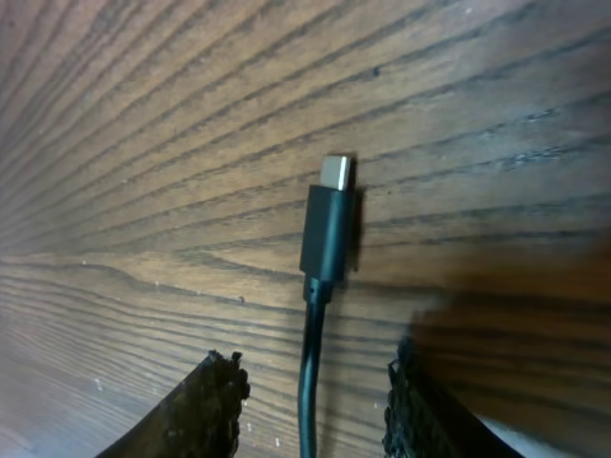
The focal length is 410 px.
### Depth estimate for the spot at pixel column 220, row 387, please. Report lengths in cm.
7.8 cm

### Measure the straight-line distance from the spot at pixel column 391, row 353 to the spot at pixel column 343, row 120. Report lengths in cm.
5.7 cm

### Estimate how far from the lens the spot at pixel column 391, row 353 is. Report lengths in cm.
10.0 cm

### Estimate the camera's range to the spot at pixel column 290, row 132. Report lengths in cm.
10.0 cm

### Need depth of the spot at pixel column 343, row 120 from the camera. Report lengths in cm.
9.1 cm

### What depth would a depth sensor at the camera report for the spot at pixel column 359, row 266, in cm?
9.9 cm

